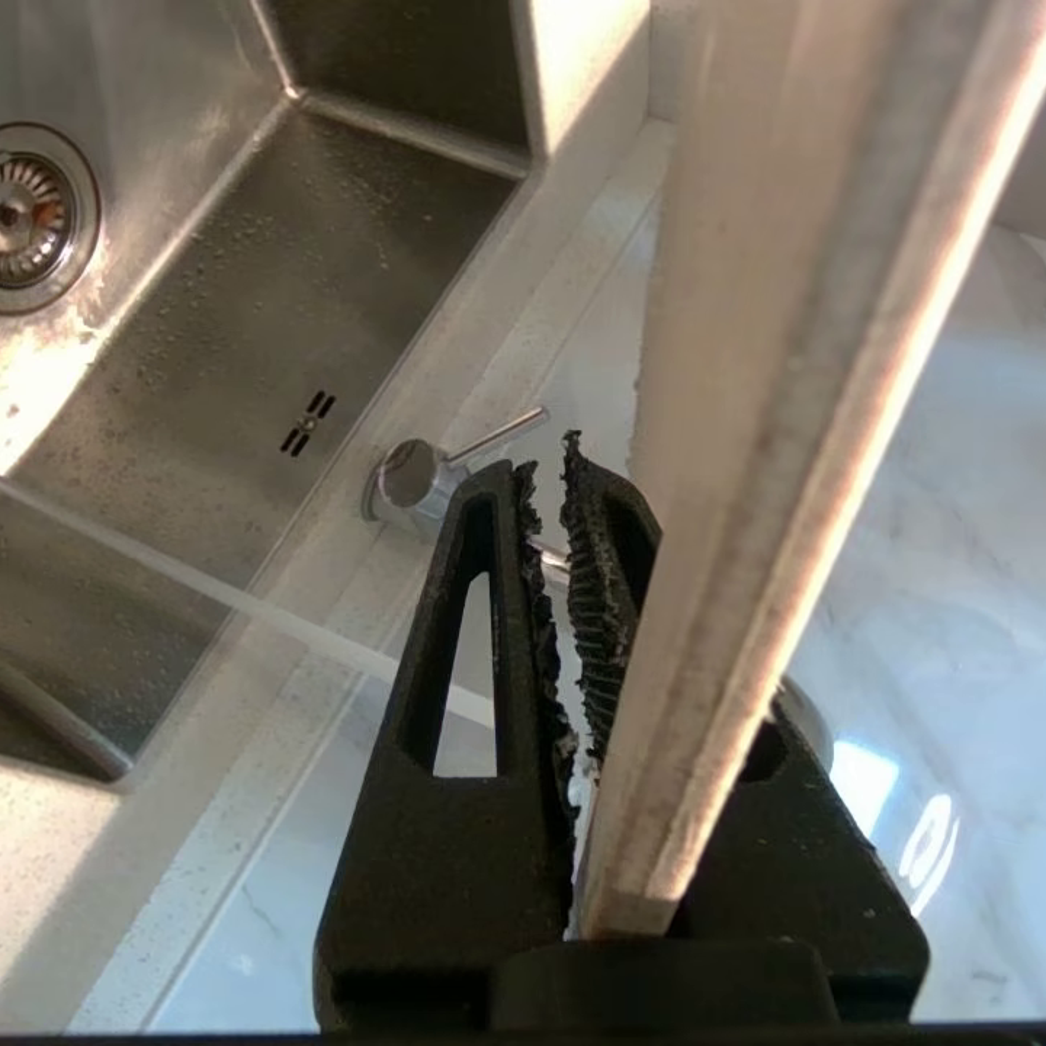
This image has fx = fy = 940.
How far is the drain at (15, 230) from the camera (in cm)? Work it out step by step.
Physical size ≈ 11.4 cm
Edges: (15, 124), (15, 313)
Size in the image = 313 − 124 = 189 px
Distance = focal length × physical size ÷ size in the image = 940 × 11.4 ÷ 189 = 56.7 cm
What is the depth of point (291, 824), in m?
0.617
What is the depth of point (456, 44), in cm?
60.5
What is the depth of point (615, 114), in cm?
73.3
